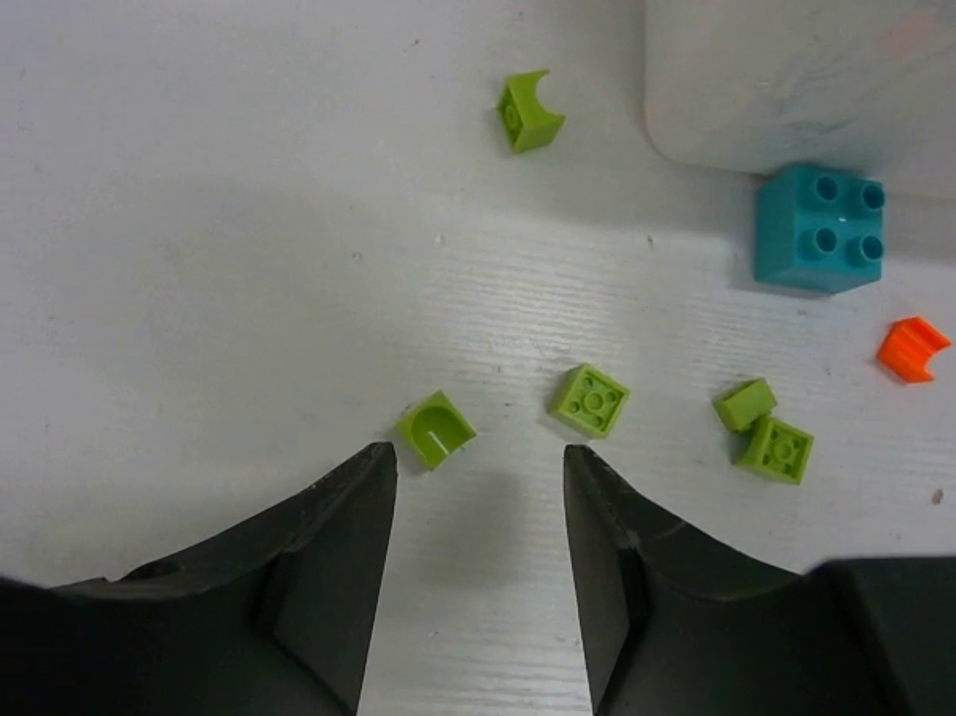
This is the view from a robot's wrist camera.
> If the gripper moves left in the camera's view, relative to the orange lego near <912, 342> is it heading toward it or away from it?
Away from it.
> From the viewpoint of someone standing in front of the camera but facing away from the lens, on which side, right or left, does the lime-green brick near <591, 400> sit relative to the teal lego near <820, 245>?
Left.
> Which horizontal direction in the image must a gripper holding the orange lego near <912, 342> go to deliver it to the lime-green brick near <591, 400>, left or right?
Left.
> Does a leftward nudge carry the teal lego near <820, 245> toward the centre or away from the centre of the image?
Toward the centre.
